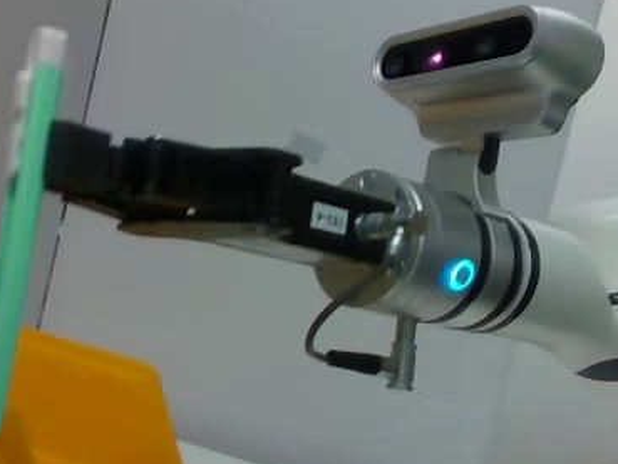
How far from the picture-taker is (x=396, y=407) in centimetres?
83.5

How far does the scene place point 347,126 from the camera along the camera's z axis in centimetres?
85.5

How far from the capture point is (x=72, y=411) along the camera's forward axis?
51.8cm

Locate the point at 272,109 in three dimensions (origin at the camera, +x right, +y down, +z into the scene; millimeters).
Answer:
(-31, -104, 868)

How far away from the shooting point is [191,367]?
2.851 feet

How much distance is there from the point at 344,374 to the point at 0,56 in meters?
0.37

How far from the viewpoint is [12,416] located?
386 mm

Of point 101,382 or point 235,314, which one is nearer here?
point 101,382

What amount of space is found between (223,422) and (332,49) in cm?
32.9

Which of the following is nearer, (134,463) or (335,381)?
(134,463)

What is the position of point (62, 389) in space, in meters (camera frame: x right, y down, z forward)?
(-0.127, 0.081, 0.520)

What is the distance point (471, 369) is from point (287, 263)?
0.570 ft

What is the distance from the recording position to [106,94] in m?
0.90

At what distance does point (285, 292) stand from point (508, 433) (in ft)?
6.18

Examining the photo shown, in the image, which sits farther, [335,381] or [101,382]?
[335,381]

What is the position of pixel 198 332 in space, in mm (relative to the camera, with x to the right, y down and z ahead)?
(-95, 86, 870)

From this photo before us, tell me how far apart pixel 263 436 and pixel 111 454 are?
0.35 metres

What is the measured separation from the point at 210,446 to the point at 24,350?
362mm

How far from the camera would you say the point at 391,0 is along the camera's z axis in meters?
0.85

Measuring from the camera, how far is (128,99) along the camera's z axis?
2.926ft

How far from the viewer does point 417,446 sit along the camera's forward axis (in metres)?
0.83
